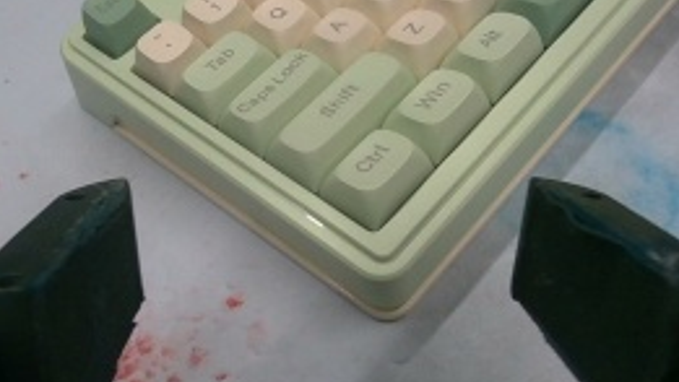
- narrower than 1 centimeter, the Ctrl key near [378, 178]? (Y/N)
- N
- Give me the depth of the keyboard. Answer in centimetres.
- 14.5 centimeters
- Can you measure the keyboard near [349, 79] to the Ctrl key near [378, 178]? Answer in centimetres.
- 3.3 centimeters
